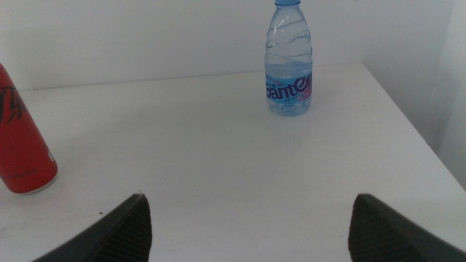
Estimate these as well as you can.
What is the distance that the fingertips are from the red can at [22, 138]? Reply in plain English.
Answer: From the fingertips, the distance to the red can at [22, 138] comes to 32.8 cm.
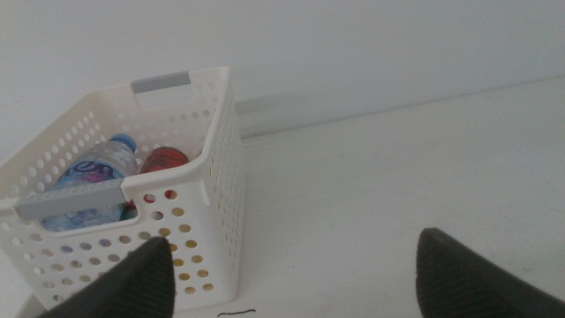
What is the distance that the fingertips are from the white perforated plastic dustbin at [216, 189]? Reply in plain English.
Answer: From the fingertips, the distance to the white perforated plastic dustbin at [216, 189] comes to 20.0 cm.
